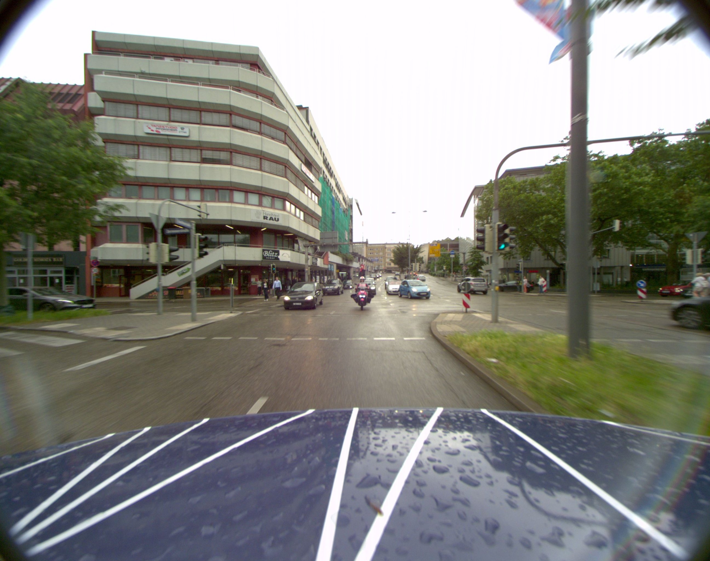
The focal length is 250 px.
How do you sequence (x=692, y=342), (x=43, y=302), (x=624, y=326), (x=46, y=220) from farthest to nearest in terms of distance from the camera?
(x=43, y=302)
(x=46, y=220)
(x=624, y=326)
(x=692, y=342)

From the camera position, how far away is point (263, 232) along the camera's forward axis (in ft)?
84.9

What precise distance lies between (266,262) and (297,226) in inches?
226

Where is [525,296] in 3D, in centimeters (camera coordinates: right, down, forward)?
(1459, 117, 2150)

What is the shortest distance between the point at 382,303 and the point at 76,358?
544 inches

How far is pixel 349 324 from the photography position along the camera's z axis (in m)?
9.07

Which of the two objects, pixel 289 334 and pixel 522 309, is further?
pixel 522 309

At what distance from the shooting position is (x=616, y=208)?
69.9 feet

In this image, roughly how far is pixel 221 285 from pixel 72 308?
15.1 metres

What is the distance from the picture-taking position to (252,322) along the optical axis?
963 cm

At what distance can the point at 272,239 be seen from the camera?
86.5 feet

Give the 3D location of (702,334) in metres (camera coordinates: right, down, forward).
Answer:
(9.52, 1.42, 6.86)

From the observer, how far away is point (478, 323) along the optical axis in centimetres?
849

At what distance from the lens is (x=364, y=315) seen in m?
11.3

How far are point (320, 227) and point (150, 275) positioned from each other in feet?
76.2

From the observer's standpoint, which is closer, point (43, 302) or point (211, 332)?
point (211, 332)

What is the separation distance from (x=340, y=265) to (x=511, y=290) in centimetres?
4239

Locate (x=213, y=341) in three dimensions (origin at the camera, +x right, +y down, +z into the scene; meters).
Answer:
(-3.88, 1.59, 6.77)

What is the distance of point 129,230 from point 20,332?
1747cm

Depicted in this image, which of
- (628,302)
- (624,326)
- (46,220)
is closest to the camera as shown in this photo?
(624,326)

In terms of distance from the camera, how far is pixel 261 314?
1157cm

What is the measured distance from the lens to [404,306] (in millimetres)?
14640
